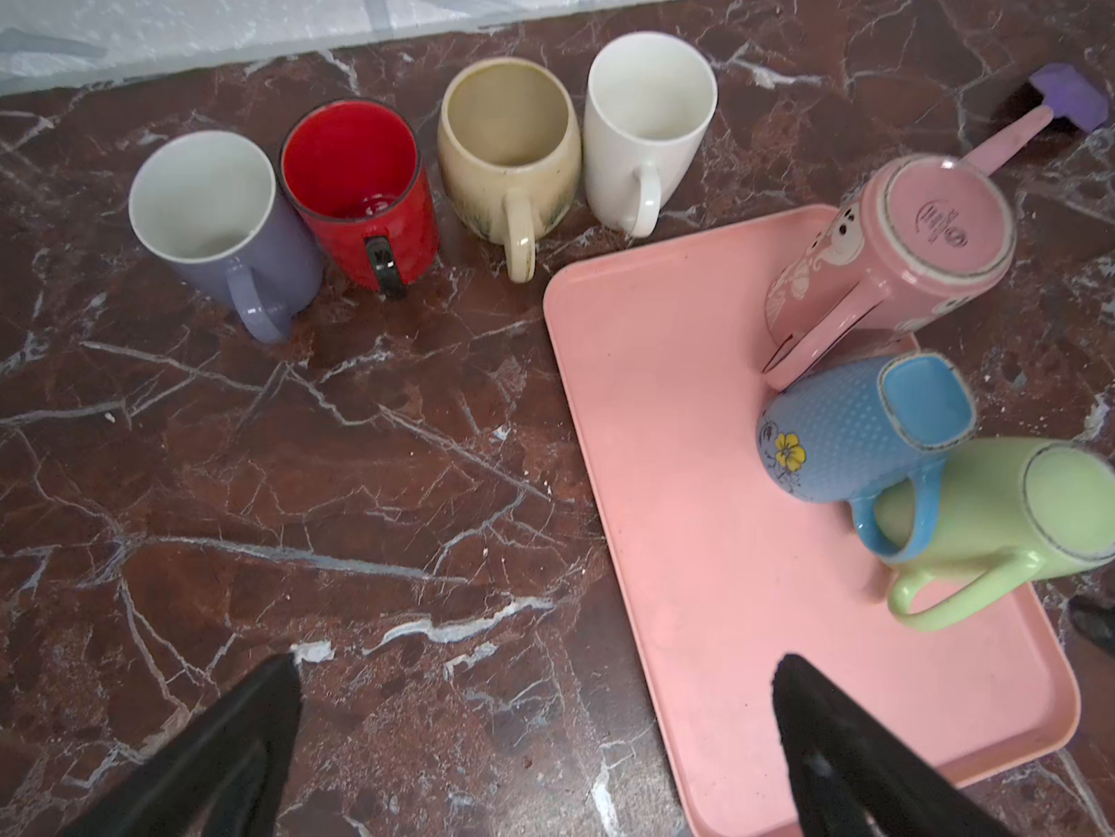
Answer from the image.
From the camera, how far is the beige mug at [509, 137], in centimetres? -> 35.2 cm
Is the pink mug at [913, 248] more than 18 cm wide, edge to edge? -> no
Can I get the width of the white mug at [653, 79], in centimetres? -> 7.3 cm
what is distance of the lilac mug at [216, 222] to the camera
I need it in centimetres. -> 32.4 cm
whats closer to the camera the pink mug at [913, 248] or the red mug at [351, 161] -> the pink mug
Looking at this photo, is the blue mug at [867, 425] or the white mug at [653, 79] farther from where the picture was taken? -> the white mug
